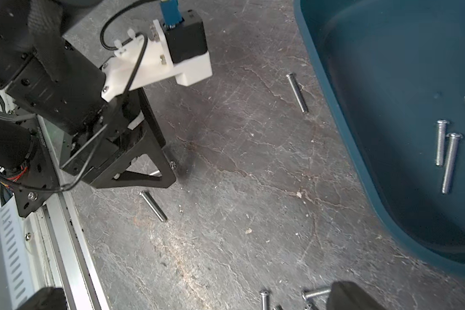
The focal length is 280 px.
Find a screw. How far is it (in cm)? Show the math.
Position in the image: (454, 136)
Endpoints: (441, 192), (456, 133)
Apparent span = sqrt((456 - 441)^2 + (192 - 133)^2) = 61 px
Physical span ≈ 4.3 cm
Distance = focal length * physical span / apparent span = 280 * 4.3 / 61 = 19.7 cm
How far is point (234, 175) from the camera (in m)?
0.286
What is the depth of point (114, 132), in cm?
22.1
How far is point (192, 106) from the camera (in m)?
0.339
